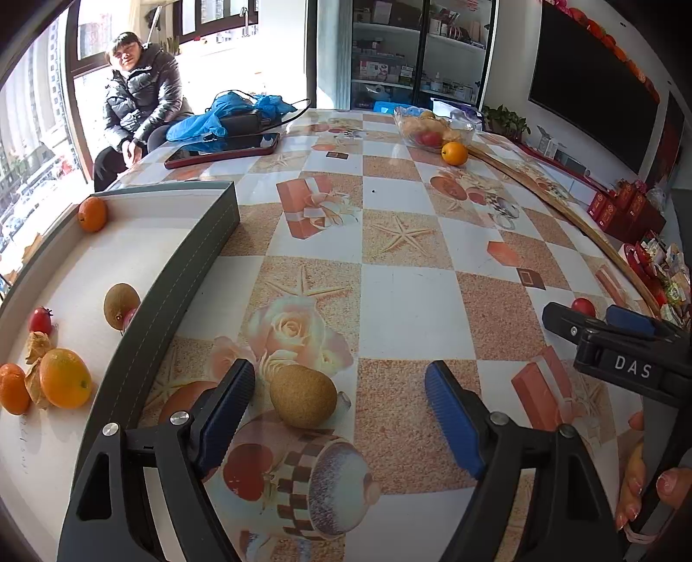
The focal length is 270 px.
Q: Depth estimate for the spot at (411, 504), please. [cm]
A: ~8.3cm
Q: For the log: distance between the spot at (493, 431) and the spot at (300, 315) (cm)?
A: ~10.8cm
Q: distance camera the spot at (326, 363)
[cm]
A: ~12.5cm
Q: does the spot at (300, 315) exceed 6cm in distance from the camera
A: yes
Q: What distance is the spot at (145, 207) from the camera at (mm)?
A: ~189mm
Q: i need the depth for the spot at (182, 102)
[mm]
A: ~853mm
